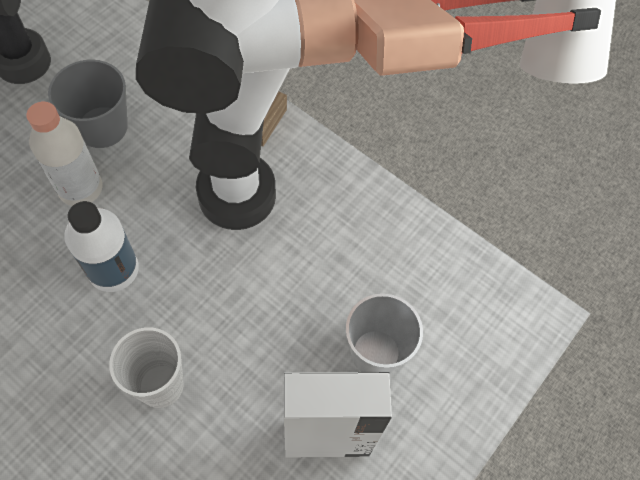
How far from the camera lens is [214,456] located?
0.737 meters

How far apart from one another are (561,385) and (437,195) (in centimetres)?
57.7

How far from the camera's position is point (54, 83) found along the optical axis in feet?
2.778

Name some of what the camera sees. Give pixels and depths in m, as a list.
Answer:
- bottle (63, 155): 0.766 m
- cup (383, 333): 0.798 m

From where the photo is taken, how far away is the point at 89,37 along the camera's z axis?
0.974 m

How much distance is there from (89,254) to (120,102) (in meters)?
0.206

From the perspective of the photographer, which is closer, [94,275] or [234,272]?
[94,275]

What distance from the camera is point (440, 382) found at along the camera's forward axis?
78.0 centimetres

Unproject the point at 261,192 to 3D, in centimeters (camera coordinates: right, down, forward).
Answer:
(-6.9, -5.6, 83.7)

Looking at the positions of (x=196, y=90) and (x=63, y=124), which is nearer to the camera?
(x=196, y=90)

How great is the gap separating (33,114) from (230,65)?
13.96 inches

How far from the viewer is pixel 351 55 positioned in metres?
0.518

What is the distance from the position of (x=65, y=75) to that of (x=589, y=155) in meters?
1.553

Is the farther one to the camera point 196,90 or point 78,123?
point 78,123

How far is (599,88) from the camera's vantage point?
209.9cm

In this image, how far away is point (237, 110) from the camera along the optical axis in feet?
2.197

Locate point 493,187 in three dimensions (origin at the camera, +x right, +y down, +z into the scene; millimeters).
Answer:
(471, -142, 1936)

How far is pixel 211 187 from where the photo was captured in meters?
0.837
